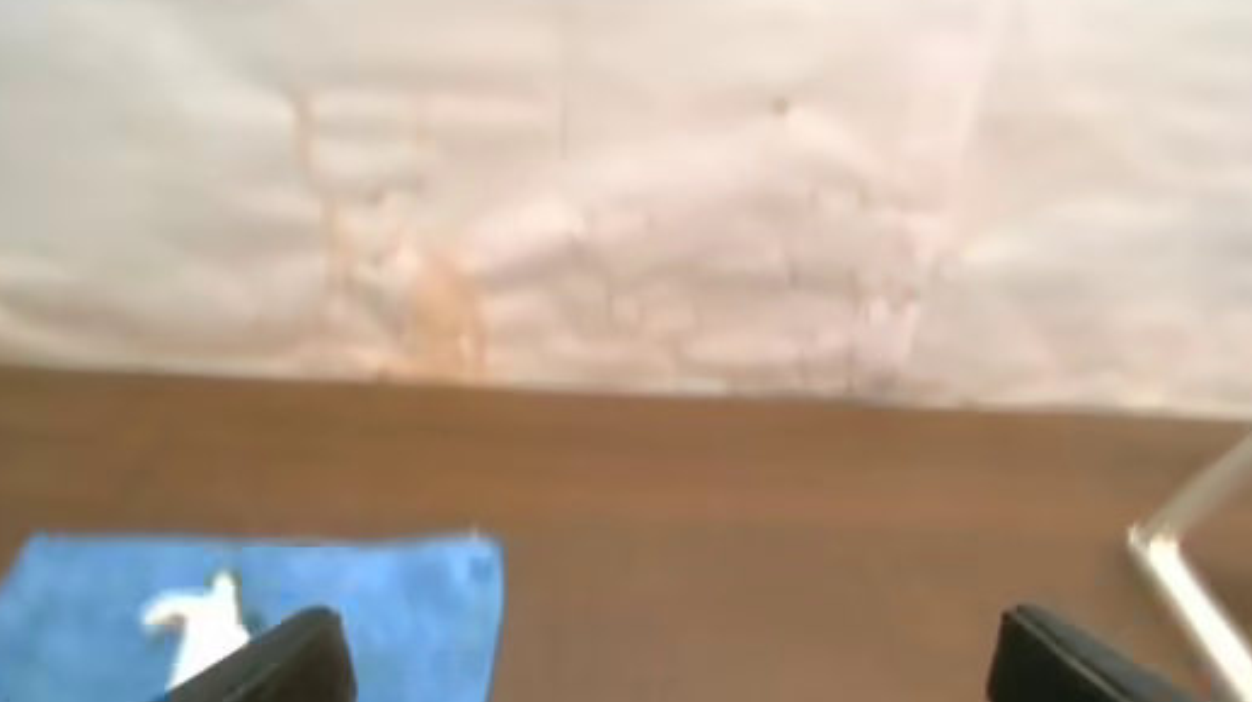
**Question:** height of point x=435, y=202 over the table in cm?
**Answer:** Its height is 15.3 centimeters.

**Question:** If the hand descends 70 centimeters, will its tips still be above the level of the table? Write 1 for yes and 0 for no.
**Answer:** 0

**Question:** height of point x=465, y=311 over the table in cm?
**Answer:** Its height is 6.5 centimeters.

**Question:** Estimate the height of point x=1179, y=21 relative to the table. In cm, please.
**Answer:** It's 32.3 centimeters up.

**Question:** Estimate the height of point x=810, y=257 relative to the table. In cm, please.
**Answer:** Its height is 13.0 centimeters.

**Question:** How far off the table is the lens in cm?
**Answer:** The camera is at 40.9 centimeters.

